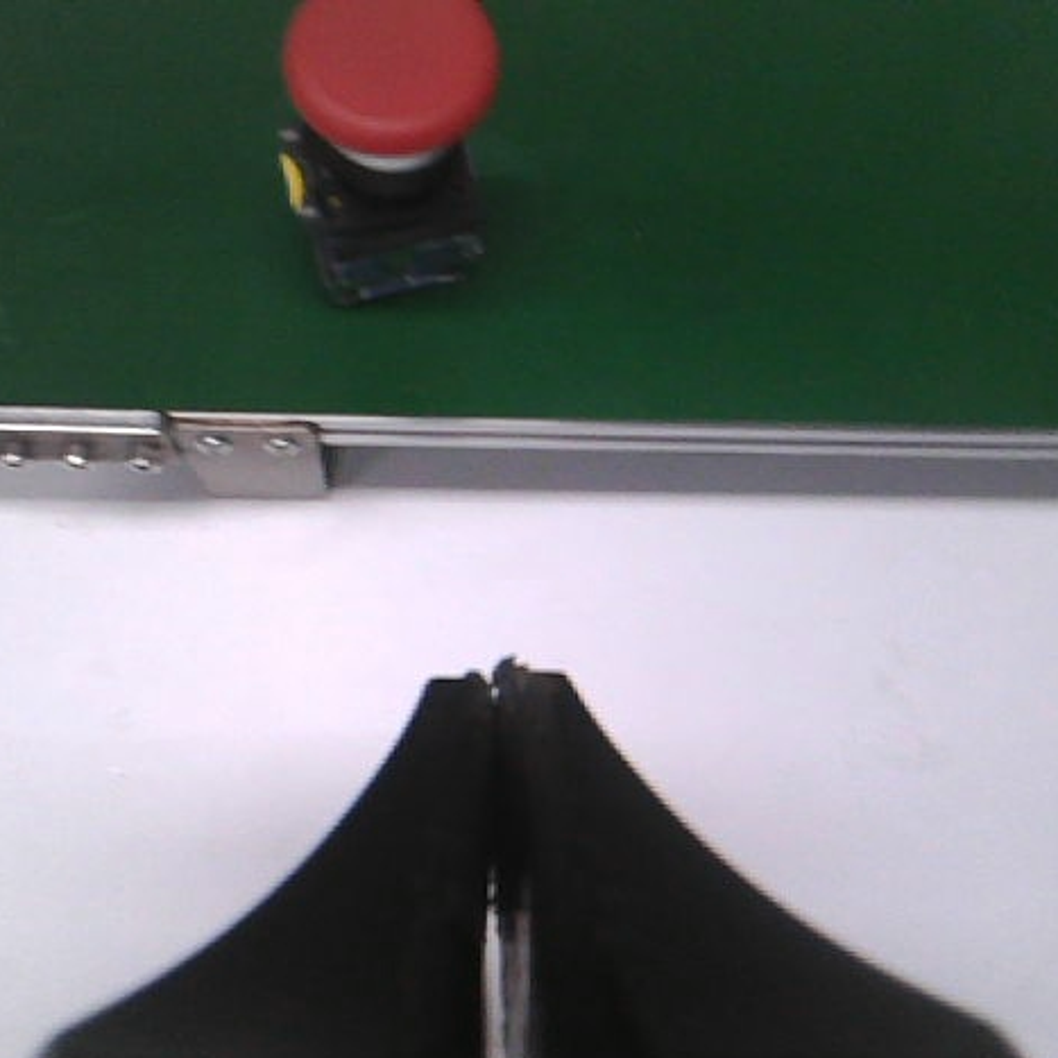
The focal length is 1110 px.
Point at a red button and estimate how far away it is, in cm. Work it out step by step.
Position in the image: (388, 78)
Endpoints: (286, 78), (497, 78)
Size in pixels = 497 - 286 = 211 px
True size ≈ 3.9 cm
Depth = focal length × true size / size in pixels = 1110 × 3.9 / 211 = 20.5 cm
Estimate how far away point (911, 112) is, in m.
0.291
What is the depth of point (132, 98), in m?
0.274
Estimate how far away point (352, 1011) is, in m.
0.056
